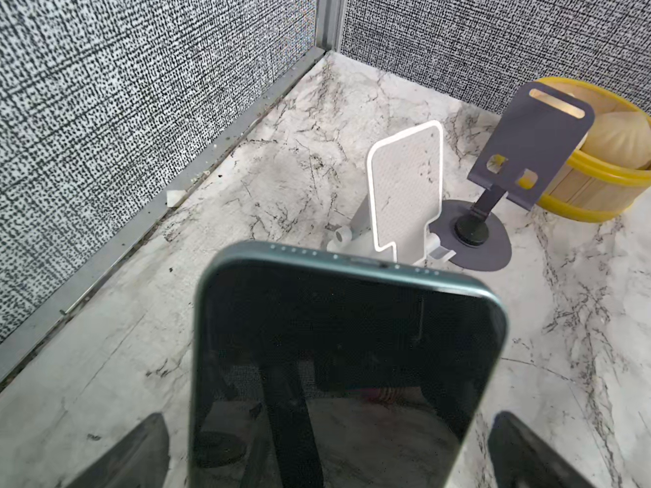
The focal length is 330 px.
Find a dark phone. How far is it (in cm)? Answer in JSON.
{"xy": [348, 351], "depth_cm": 7.5}
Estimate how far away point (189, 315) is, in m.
0.248
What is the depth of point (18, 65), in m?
0.198
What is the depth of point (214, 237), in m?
0.288
